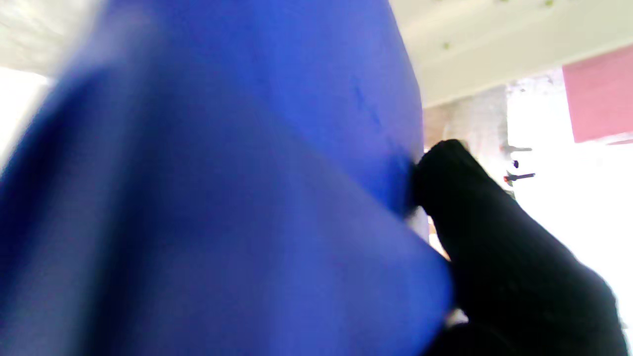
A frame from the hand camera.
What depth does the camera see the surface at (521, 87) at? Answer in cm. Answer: 35.3 centimetres
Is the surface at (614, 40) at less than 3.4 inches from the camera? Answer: No
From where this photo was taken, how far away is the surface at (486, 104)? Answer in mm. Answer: 404 millimetres
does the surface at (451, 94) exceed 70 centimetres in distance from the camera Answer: No
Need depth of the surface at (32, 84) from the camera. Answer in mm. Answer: 297 millimetres
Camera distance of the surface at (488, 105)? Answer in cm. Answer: 40.9 centimetres
